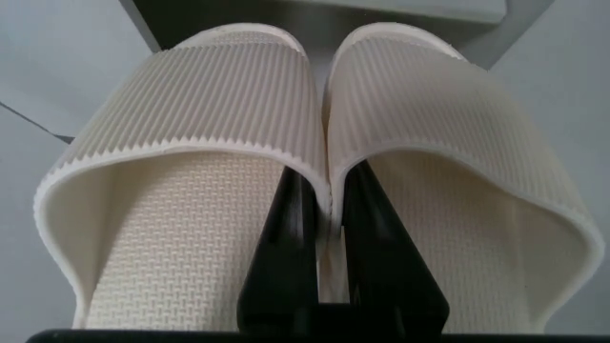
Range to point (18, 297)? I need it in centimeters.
~49.5 centimeters
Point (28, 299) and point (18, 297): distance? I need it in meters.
~0.013 meters
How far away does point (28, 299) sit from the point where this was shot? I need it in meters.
~0.499 meters
